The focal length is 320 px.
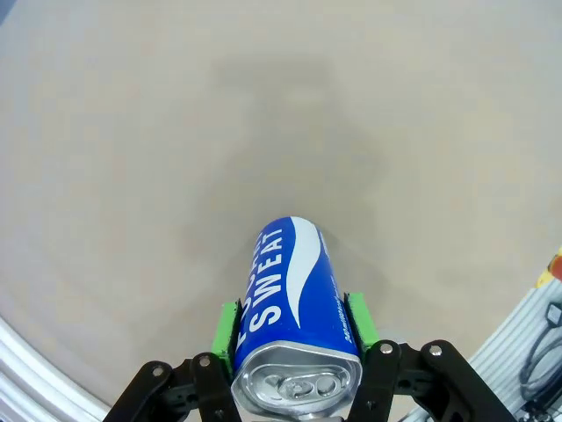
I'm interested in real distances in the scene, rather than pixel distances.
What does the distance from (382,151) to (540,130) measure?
0.176 metres

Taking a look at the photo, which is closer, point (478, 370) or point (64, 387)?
point (64, 387)

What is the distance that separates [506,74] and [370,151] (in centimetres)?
15.4

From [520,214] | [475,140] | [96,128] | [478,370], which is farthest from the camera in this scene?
[478,370]

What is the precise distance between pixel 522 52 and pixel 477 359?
0.507 meters

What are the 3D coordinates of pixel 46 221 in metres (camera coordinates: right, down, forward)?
(-0.206, -0.004, 0.219)

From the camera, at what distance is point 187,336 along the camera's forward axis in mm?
258

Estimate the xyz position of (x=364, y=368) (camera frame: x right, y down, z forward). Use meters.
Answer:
(0.025, 0.046, 0.094)

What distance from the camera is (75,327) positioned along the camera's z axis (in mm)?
250

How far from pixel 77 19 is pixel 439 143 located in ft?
1.008

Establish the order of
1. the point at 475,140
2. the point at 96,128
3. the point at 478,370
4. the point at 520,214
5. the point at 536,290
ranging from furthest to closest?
the point at 478,370 → the point at 536,290 → the point at 520,214 → the point at 475,140 → the point at 96,128

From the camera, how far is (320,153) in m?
0.221

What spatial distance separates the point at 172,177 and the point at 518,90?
0.999 feet

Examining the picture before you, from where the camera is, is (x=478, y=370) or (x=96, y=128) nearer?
(x=96, y=128)

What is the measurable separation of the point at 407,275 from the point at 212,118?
199 millimetres

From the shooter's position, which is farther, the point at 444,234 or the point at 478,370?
the point at 478,370

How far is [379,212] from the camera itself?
237 mm

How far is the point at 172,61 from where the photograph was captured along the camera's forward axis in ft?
0.638

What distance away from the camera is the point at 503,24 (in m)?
0.195

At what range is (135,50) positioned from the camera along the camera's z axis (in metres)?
0.189

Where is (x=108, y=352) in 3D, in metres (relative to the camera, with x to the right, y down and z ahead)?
(-0.174, 0.122, 0.259)

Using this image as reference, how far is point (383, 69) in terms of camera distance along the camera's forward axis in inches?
8.11

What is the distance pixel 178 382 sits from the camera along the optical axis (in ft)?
0.309
